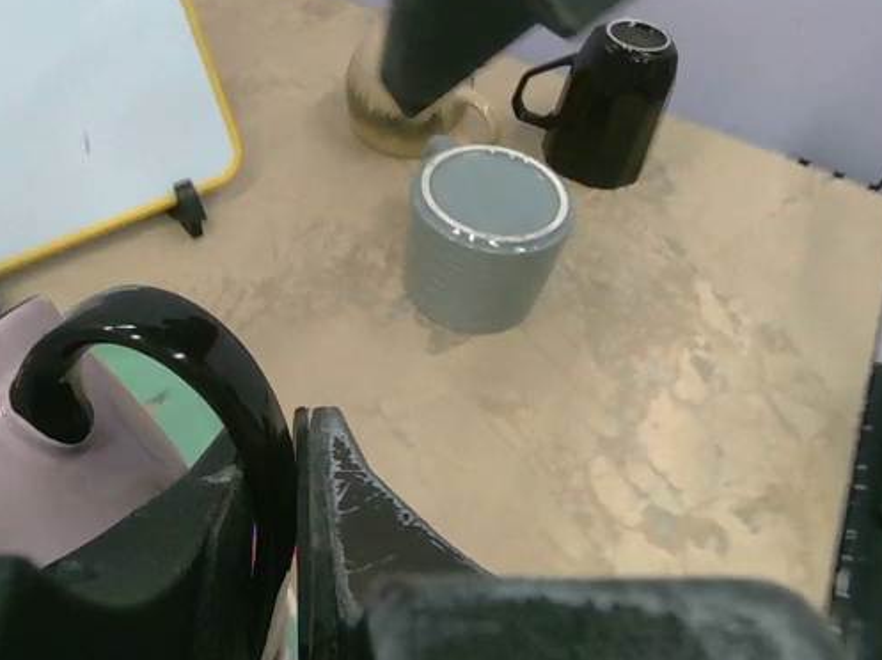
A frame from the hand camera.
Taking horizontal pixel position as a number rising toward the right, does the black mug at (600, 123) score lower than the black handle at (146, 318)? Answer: no
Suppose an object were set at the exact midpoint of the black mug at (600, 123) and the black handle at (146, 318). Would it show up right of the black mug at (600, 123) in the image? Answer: no
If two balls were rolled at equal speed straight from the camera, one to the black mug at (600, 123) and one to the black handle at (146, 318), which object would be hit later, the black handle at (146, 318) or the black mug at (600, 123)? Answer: the black mug
